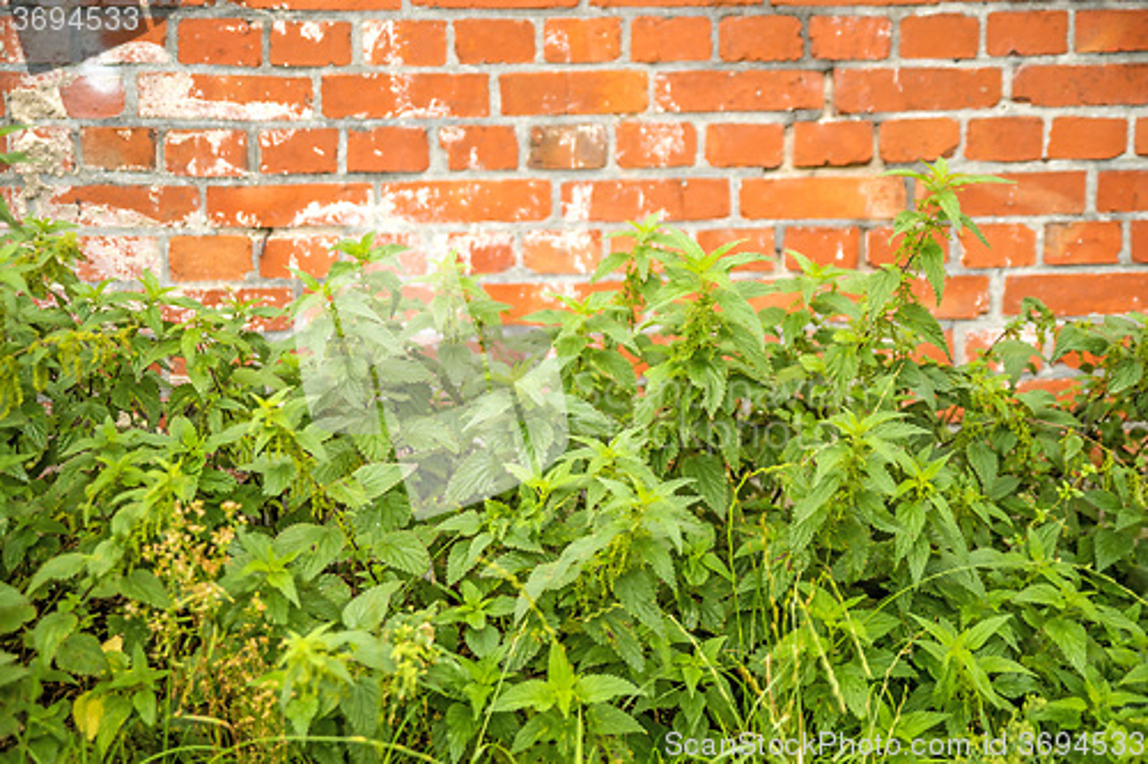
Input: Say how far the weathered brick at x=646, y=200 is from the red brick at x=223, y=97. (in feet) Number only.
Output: 2.1
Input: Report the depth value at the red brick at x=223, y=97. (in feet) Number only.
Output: 5.4
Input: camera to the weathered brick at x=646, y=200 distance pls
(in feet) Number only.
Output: 5.5
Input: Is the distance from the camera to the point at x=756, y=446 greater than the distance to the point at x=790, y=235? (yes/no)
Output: No
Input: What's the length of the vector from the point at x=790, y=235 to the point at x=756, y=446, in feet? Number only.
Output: 1.4
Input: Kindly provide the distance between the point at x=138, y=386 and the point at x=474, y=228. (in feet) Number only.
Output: 1.8
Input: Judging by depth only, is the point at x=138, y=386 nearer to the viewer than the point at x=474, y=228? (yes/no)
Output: Yes
